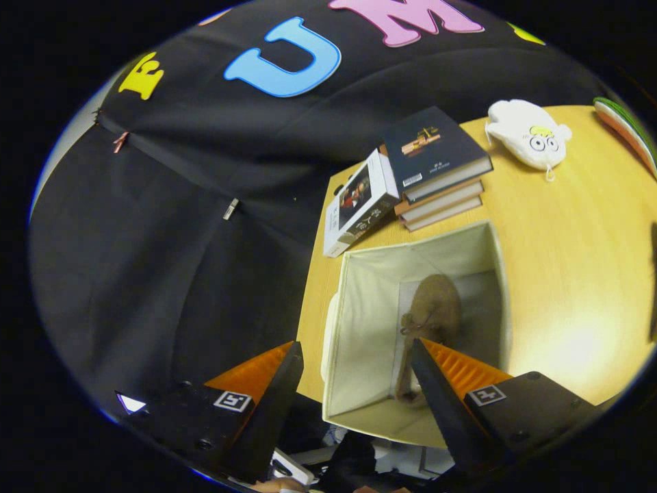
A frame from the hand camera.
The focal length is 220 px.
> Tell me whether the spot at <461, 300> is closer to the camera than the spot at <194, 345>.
Yes
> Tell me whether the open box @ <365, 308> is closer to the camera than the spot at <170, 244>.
Yes
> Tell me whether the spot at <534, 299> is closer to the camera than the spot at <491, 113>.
Yes
